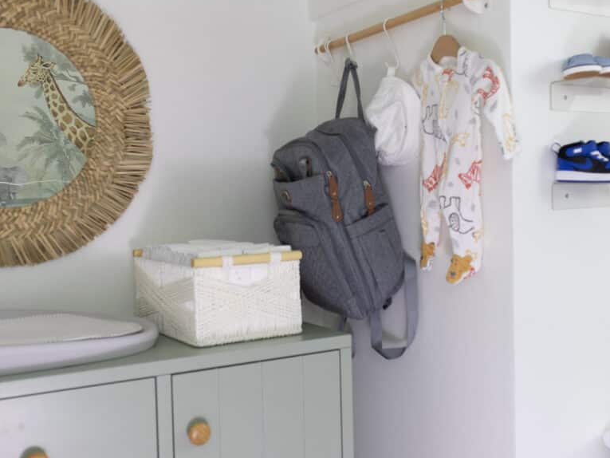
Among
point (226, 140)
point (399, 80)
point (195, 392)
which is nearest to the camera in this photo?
point (195, 392)

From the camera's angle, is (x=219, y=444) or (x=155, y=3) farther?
(x=155, y=3)

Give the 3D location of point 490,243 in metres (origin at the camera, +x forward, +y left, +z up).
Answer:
(1.67, -0.43, -0.03)

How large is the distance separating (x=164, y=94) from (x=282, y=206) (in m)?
0.50

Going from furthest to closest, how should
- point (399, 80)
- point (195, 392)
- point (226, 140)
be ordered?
point (226, 140) > point (399, 80) > point (195, 392)

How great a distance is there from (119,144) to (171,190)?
0.20 m

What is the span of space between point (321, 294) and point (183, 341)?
393 millimetres

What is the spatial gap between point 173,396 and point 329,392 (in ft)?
1.25

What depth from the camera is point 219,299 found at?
165 cm

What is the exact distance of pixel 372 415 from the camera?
6.95ft

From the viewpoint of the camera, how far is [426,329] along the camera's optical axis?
6.19 feet

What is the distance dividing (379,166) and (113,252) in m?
0.79

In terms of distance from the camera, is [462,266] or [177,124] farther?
[177,124]

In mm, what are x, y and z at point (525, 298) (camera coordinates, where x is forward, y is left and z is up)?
(1622, -502, -158)

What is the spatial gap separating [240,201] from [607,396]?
1.16m

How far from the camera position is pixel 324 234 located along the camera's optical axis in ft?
5.93

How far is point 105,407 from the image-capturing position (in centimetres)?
147

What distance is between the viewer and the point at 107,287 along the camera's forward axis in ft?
6.67

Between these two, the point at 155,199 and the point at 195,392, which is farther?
the point at 155,199

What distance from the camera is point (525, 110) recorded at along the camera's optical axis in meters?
1.61

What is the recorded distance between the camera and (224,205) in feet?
7.20

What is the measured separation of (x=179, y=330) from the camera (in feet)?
5.59

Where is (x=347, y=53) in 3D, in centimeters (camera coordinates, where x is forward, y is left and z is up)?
(219, -13, 53)
